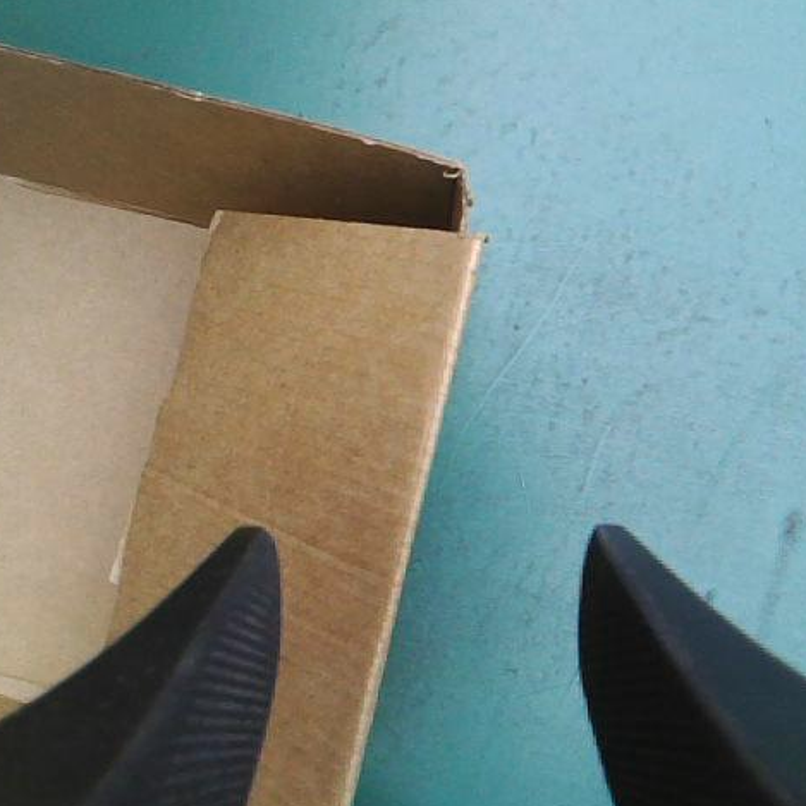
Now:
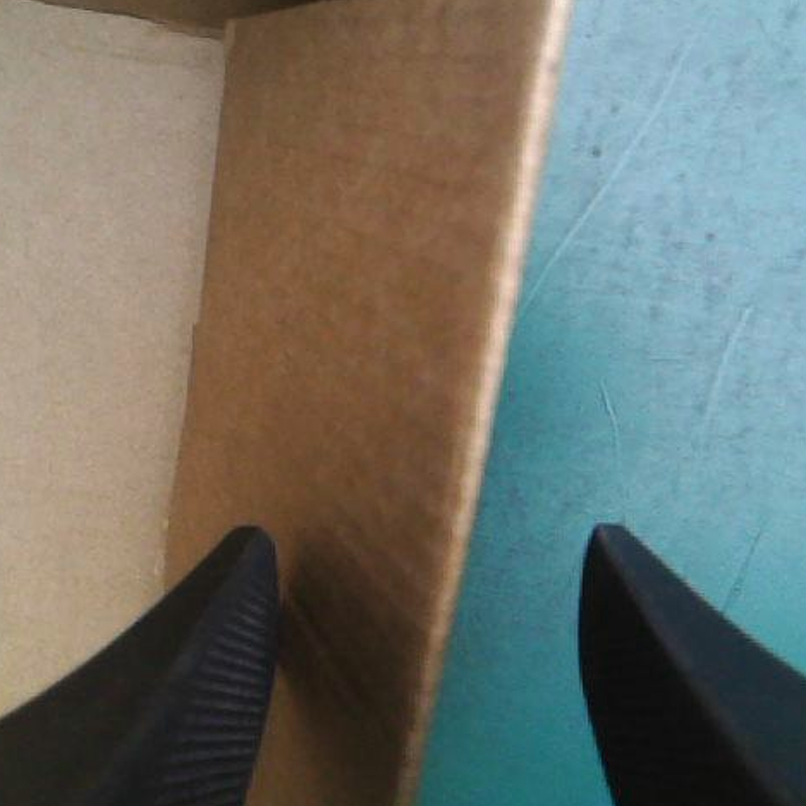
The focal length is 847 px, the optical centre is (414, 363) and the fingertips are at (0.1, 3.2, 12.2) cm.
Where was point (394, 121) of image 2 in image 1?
[382, 284]
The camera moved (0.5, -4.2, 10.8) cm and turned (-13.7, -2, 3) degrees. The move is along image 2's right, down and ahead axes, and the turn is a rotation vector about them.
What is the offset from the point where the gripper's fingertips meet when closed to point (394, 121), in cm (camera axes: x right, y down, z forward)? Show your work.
Match in image 1: (382, 284)
Lens distortion: too large to triangulate
Depth by eye ≈ 10.9 cm
Right of the camera = (x − centre x) × depth / focal length = (394 − 414) × 10.9 / 847 = -0.3 cm
Down from the camera = (y − centre y) × depth / focal length = (121 − 363) × 10.9 / 847 = -3.1 cm
Offset = (right, down, depth) − fingertips = (-0.3, -3.1, 10.9) − (0.1, 3.2, 12.2) = (-0.4, -6.3, -1.3) cm
Is that point where the fingertips would close? no
